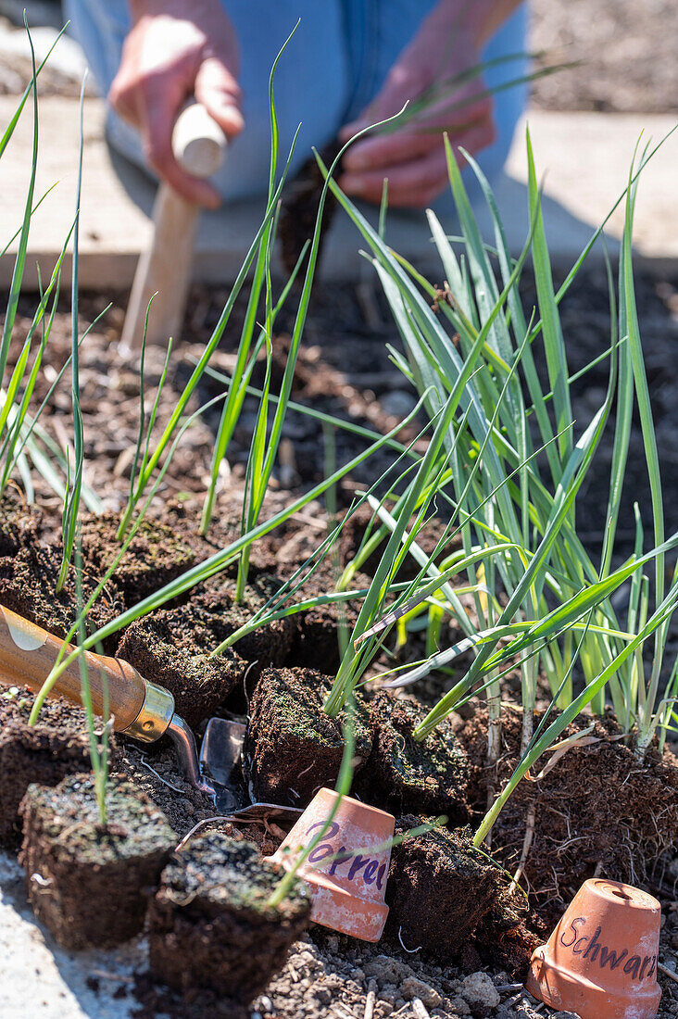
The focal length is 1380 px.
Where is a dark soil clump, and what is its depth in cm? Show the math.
Pixel: (91, 860)
Edges: (91, 776), (91, 946)
Span in the image = 946 - 776 = 170 px
Actual span ≈ 5.2 cm
Distance = focal length × actual span / span in the image = 1380 × 5.2 / 170 = 42.2 cm
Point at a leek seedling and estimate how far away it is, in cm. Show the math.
Pixel: (77, 401)
Edges: (60, 589), (84, 75)
Span in the image = √((84 - 60)² + (589 - 75)²) = 515 px
Actual span ≈ 18.7 cm
Distance = focal length × actual span / span in the image = 1380 × 18.7 / 515 = 50.1 cm
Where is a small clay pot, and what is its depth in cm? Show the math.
Pixel: (345, 864)
Edges: (326, 788), (361, 939)
Span in the image = √((361 - 326)² + (939 - 788)²) = 155 px
Actual span ≈ 5.3 cm
Distance = focal length × actual span / span in the image = 1380 × 5.3 / 155 = 47.2 cm
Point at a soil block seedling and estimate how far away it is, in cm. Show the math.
Pixel: (193, 644)
Edges: (138, 669), (291, 620)
Span in the image = √((291 - 138)² + (669 - 620)²) = 161 px
Actual span ≈ 6.1 cm
Distance = focal length × actual span / span in the image = 1380 × 6.1 / 161 = 52.3 cm
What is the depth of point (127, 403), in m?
0.781
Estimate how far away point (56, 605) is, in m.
0.525
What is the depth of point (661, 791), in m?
0.520
